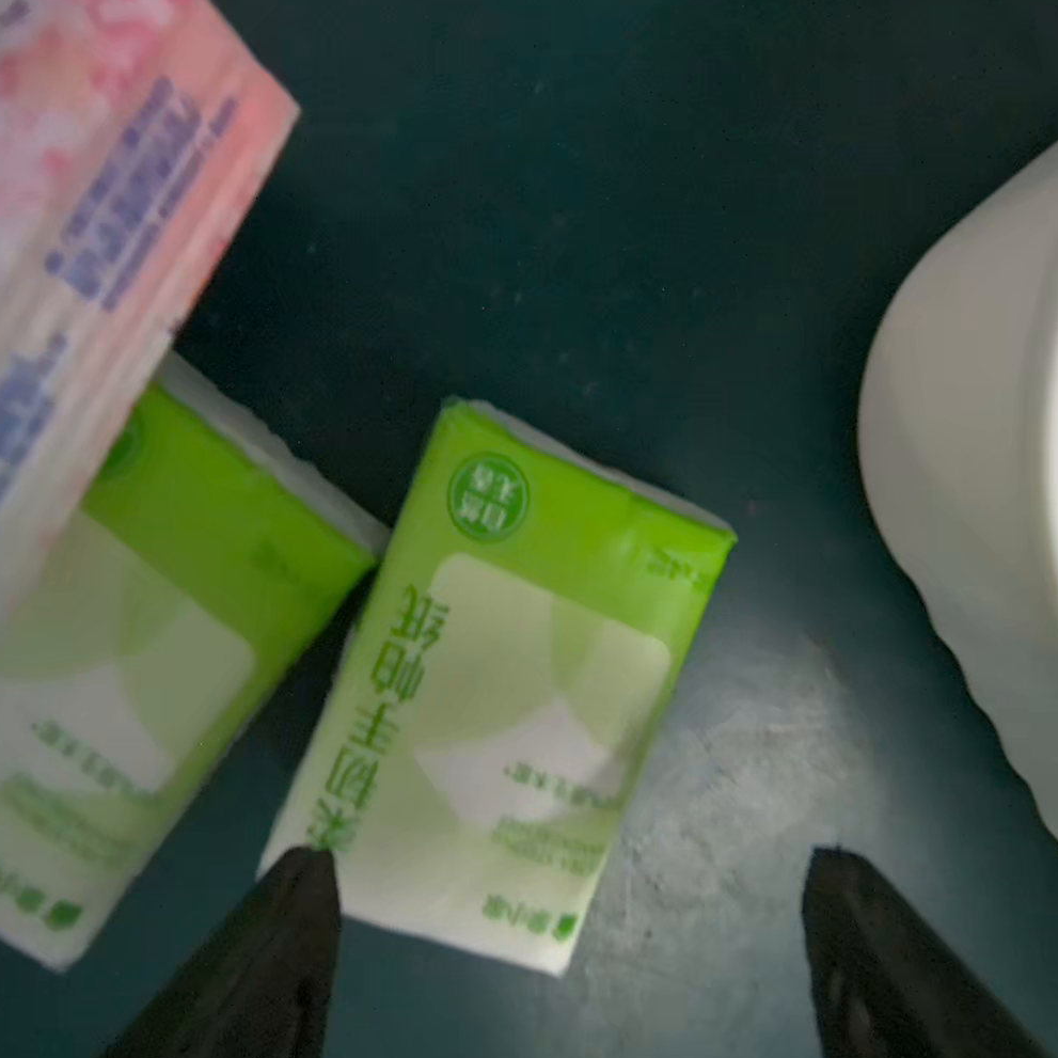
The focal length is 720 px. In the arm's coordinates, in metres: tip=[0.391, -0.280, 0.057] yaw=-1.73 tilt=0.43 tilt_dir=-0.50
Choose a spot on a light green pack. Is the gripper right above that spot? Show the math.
Light green pack: pixel (512, 688)
Where the gripper would land: (560, 827)
Offset right in the image ≈ -0.007 m
Offset up in the image ≈ 0.021 m
Image right, in the arm's axes = (cos(yaw), sin(yaw)) = (cos(-1.73), sin(-1.73)) = (-0.159, -0.987)
Image up, in the arm's axes = (-sin(yaw), cos(yaw)) = (0.987, -0.159)
Move = offset right * image right + offset up * image up = -0.007 * (-0.159, -0.987) + 0.021 * (0.987, -0.159) = (0.022, 0.004) m
Goal = tip + move = (0.391, -0.280) + (0.022, 0.004) = (0.413, -0.276) m
Distance to move = sqrt(0.022^2 + 0.004^2) = 0.022 m
Lined up (within 0.02 m)? 0.022 >= 0.02, so no
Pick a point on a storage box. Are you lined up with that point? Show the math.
Storage box: pixel (993, 554)
Where the gripper would land: (560, 827)
Offset right in the image ≈ 0.050 m
Offset up in the image ≈ 0.042 m
Image right, in the arm's axes = (cos(yaw), sin(yaw)) = (cos(-1.73), sin(-1.73)) = (-0.159, -0.987)
Image up, in the arm's axes = (-sin(yaw), cos(yaw)) = (0.987, -0.159)
Move = offset right * image right + offset up * image up = 0.050 * (-0.159, -0.987) + 0.042 * (0.987, -0.159) = (0.034, -0.056) m
Goal = tip + move = (0.391, -0.280) + (0.034, -0.056) = (0.425, -0.336) m
Distance to move = sqrt(0.034^2 + (-0.056)^2) = 0.066 m
Lined up (within 0.02 m)? 0.066 >= 0.02, so no
